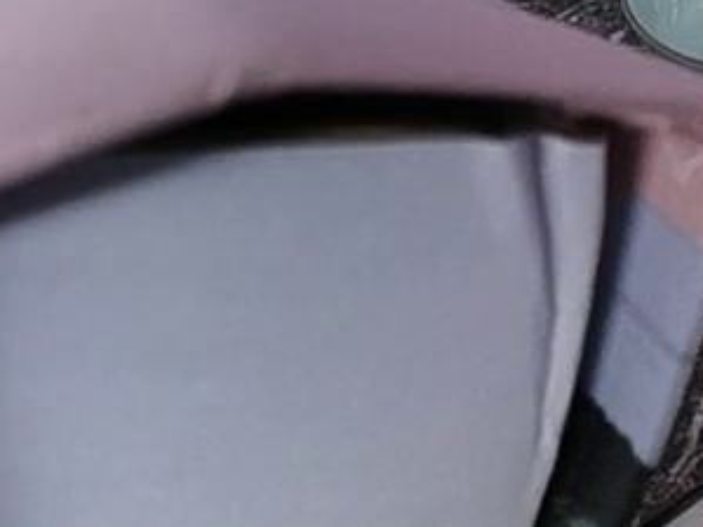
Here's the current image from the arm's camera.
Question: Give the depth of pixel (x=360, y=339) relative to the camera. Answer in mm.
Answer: Maybe 61 millimeters.

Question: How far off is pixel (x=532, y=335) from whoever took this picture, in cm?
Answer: The depth is 6.4 centimeters.

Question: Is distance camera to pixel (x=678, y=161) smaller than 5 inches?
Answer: yep

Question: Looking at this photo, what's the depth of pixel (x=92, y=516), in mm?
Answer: Its depth is about 62 millimeters.

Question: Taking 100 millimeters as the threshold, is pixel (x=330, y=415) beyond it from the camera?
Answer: nope

